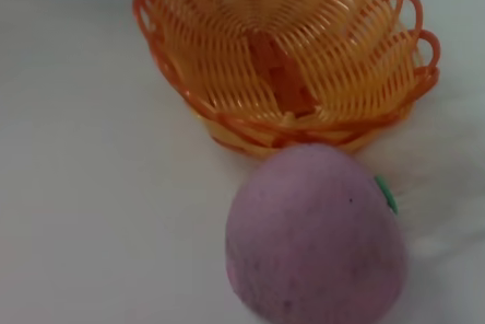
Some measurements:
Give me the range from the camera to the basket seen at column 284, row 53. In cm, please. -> 33.1 cm.
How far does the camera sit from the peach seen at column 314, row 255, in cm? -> 20.7 cm.
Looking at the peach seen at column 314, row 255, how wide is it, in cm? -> 6.5 cm.
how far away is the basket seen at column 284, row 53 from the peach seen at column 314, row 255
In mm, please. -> 144 mm.
